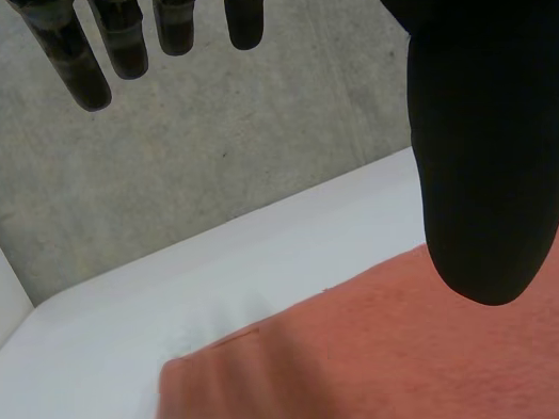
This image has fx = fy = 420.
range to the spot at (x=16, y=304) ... 56.7 centimetres
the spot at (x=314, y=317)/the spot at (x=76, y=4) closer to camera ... The spot at (x=314, y=317)
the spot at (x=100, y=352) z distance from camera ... 39.3 centimetres
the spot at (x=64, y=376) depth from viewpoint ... 37.1 centimetres
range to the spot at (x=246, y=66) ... 63.0 centimetres
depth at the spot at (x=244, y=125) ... 64.6 centimetres
